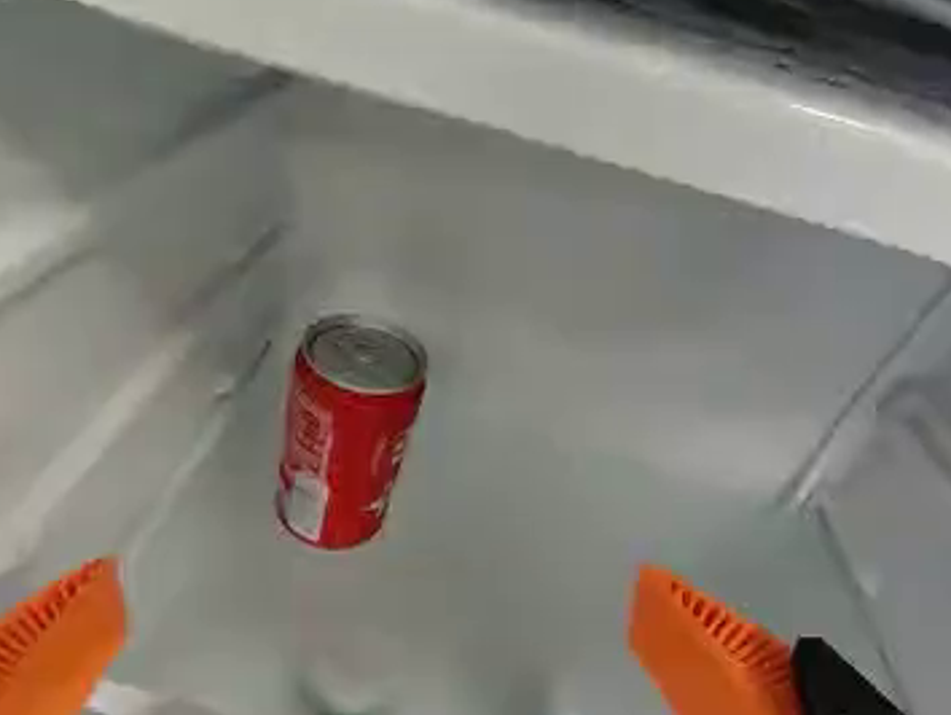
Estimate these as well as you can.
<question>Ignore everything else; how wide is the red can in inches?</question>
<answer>2.1</answer>
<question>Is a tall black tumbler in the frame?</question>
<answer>Nope</answer>
